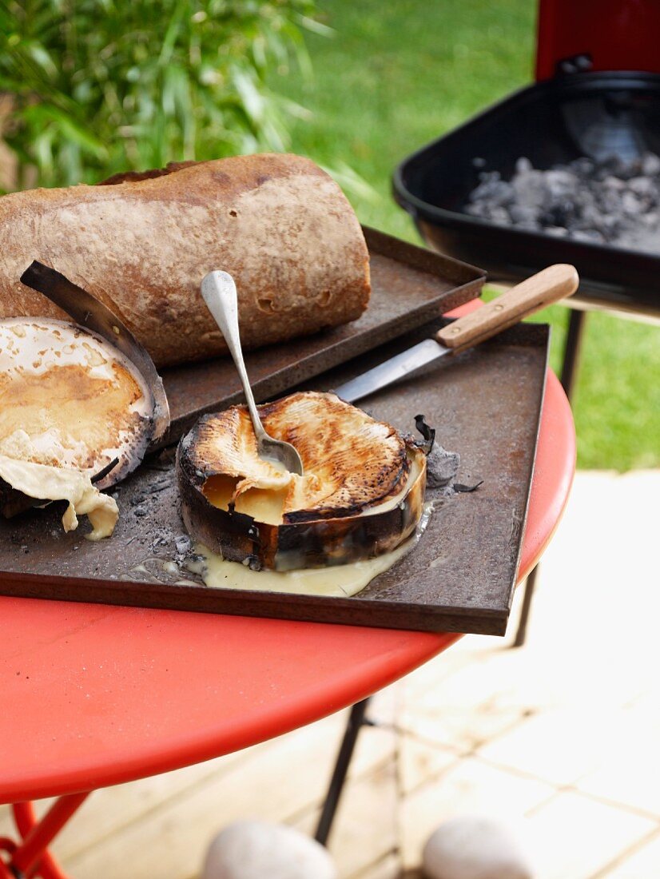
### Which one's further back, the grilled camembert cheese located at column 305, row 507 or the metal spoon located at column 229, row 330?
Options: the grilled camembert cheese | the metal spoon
the metal spoon

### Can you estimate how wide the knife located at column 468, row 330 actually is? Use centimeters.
1.7 centimeters.

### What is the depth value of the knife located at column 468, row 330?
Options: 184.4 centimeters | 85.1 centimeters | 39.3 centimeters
85.1 centimeters

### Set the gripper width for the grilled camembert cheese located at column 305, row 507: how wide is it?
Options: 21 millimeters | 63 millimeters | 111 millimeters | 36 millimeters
111 millimeters

